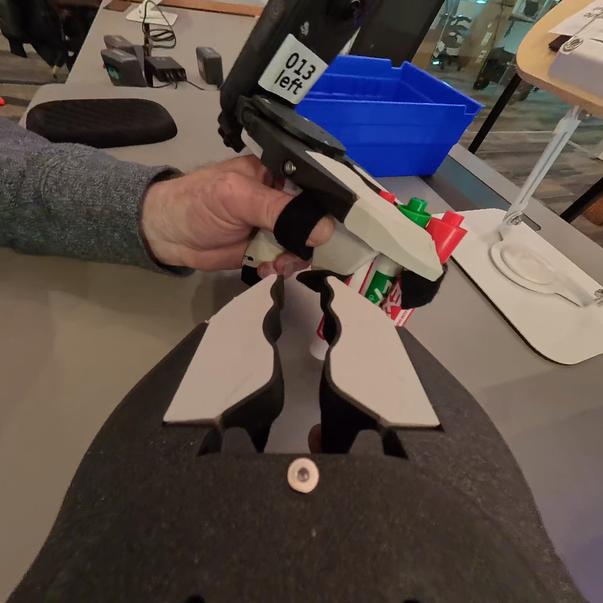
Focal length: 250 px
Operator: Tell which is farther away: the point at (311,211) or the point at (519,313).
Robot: The point at (519,313).
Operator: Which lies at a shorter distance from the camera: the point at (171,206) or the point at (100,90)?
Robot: Should be the point at (171,206).
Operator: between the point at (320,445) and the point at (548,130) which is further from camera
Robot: The point at (548,130) is further.
